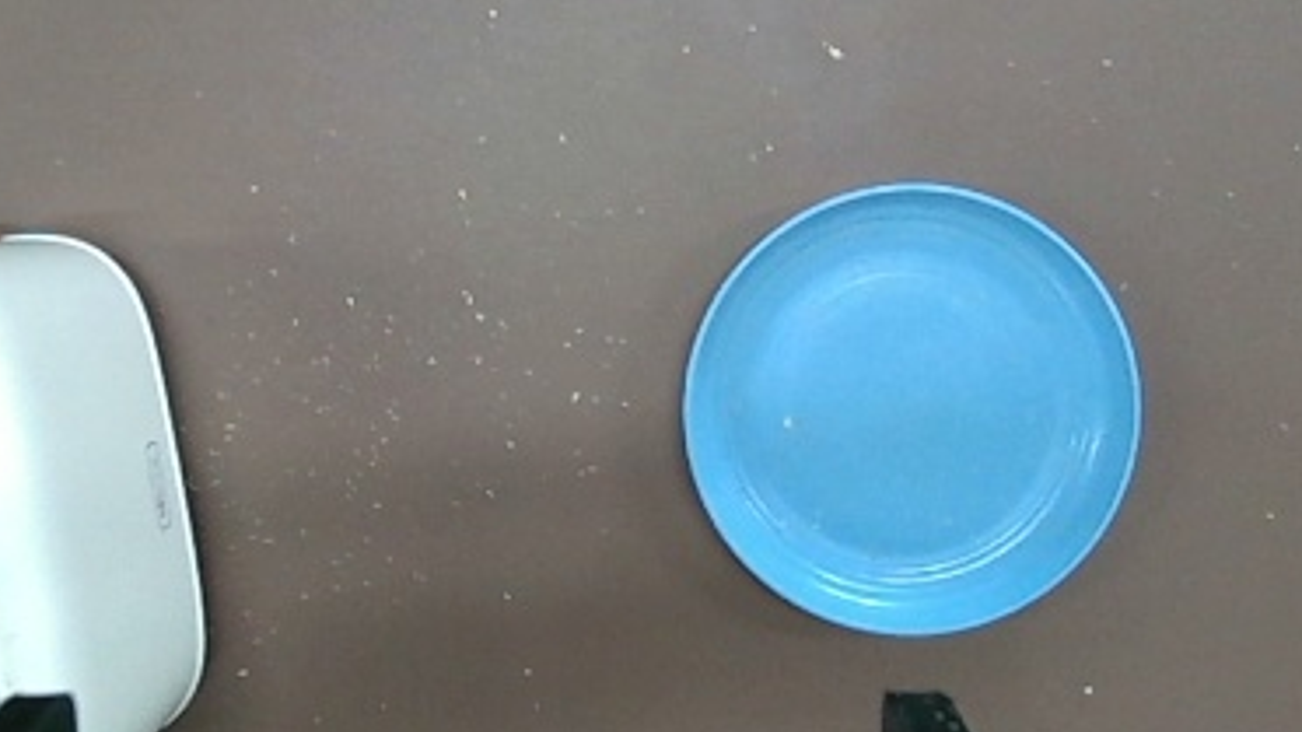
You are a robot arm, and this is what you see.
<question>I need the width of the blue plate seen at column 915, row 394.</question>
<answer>Side to side, the width of the blue plate seen at column 915, row 394 is about 198 millimeters.</answer>
